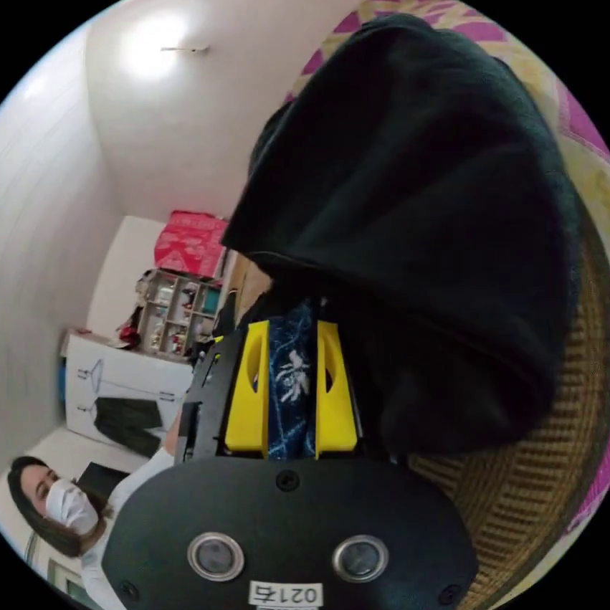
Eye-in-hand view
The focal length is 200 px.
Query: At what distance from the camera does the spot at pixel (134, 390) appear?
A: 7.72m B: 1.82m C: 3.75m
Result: B: 1.82m
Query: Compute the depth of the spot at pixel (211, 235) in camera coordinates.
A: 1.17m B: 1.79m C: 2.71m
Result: C: 2.71m
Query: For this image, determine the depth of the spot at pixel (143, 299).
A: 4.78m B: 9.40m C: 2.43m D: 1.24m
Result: C: 2.43m
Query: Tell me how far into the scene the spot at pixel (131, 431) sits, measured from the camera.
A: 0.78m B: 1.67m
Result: B: 1.67m
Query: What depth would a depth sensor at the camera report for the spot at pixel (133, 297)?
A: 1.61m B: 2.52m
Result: B: 2.52m
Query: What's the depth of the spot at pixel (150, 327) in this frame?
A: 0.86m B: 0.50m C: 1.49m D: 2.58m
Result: D: 2.58m
